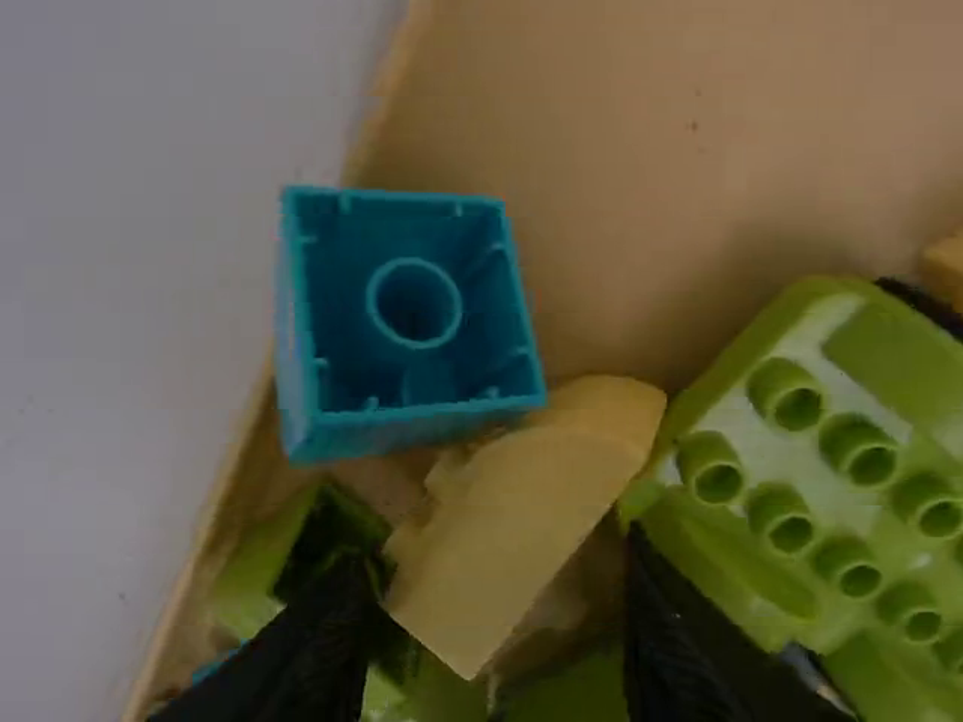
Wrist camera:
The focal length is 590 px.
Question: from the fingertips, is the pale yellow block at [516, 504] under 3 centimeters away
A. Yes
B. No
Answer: A. Yes

